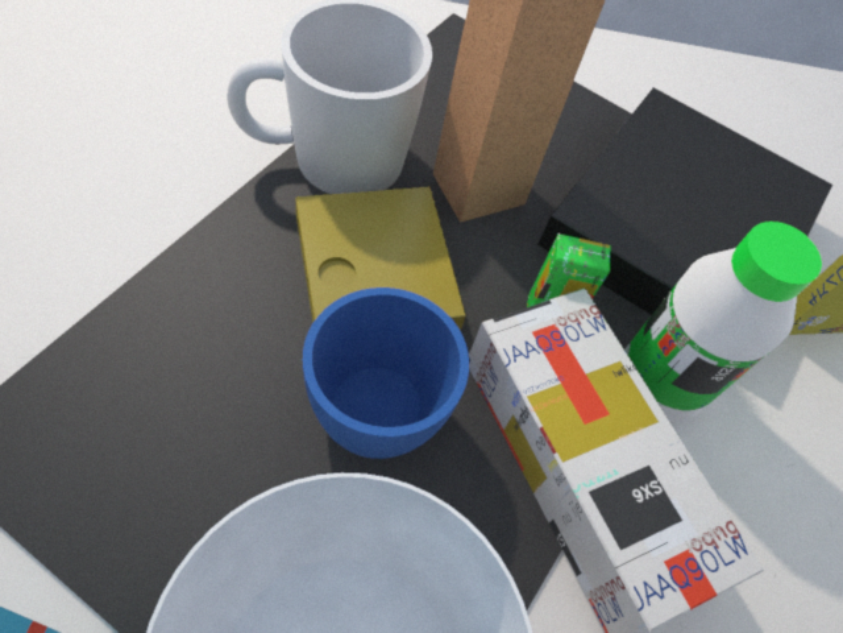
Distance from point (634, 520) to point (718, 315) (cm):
9.1 centimeters
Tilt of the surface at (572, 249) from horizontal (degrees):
0 deg
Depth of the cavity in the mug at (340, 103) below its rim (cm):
7.5 centimeters
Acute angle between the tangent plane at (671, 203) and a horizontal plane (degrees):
0 deg
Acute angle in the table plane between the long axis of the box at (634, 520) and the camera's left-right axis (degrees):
66 deg
